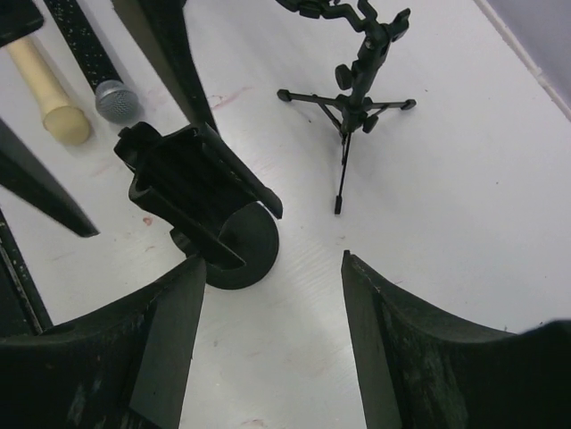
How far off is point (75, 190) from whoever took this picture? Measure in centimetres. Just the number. 45.3
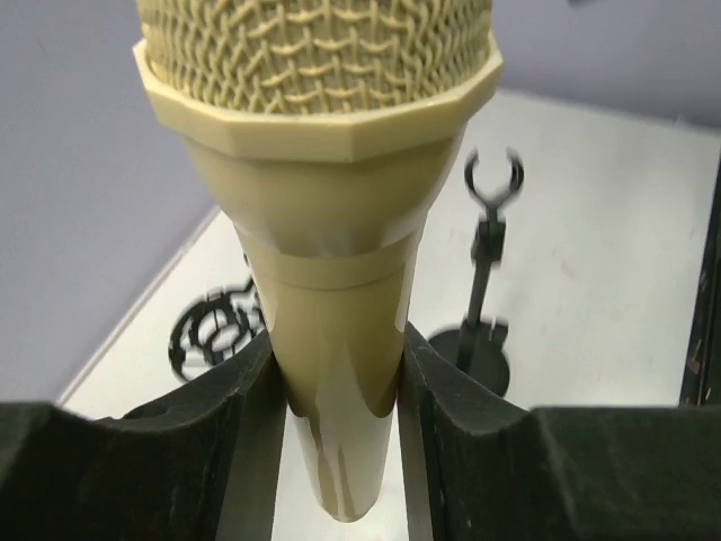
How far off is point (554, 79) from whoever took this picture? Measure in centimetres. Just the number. 79.9
